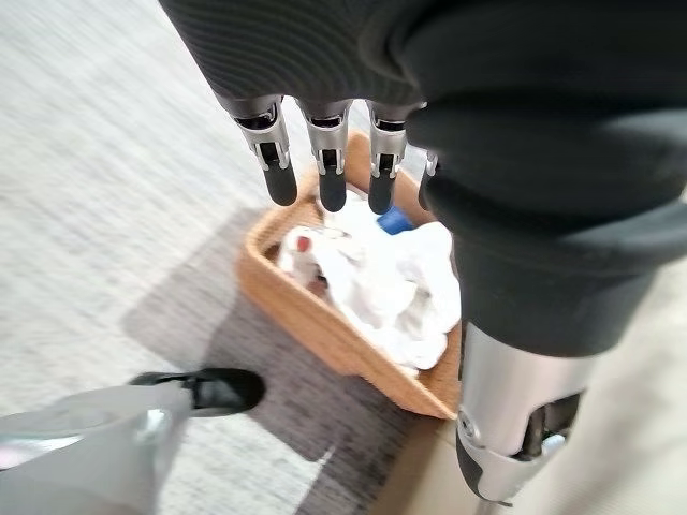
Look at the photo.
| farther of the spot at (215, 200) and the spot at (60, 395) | the spot at (215, 200) |
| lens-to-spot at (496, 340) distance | 3.0 inches |
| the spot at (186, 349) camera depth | 20.6 inches |
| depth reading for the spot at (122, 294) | 20.3 inches |
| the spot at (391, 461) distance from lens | 23.2 inches |
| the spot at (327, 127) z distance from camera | 6.2 inches |
